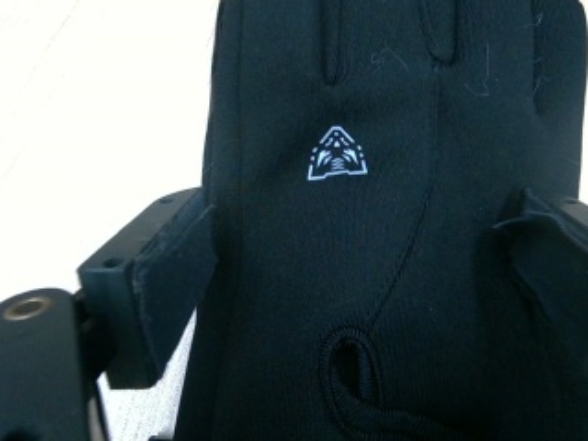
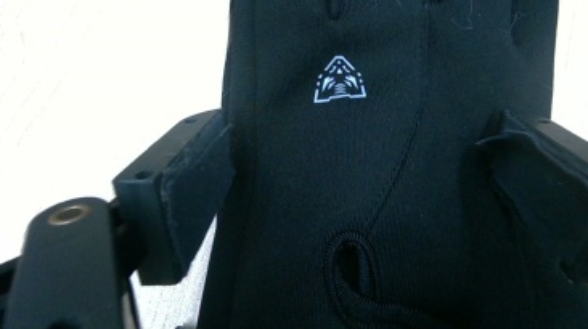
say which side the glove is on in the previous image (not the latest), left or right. right
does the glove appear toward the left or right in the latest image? right
